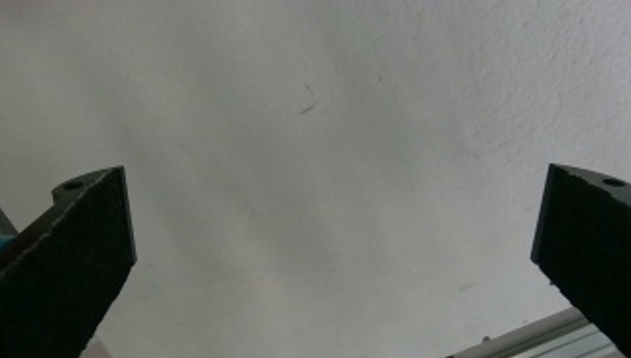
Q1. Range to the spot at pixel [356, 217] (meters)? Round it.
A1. 0.14

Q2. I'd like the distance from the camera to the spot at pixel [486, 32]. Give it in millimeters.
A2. 128

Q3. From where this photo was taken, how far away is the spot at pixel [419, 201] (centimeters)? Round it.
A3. 14

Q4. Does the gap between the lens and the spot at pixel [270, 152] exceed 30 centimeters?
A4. no

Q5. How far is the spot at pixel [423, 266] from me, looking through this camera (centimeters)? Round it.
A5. 15

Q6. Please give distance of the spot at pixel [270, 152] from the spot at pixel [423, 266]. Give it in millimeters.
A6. 66

